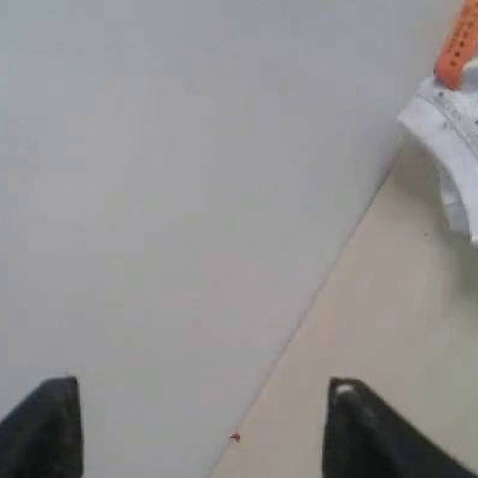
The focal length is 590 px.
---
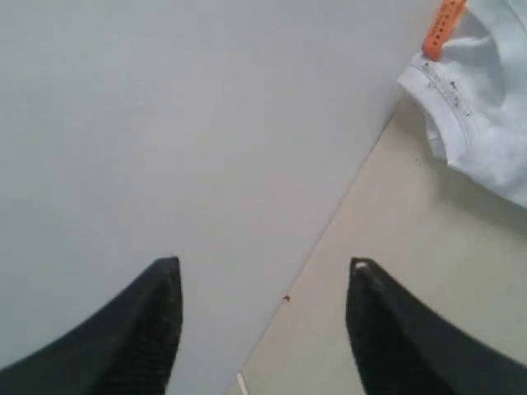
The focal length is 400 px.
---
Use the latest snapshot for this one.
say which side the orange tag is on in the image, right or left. Right
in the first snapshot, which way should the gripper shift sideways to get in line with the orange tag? Right
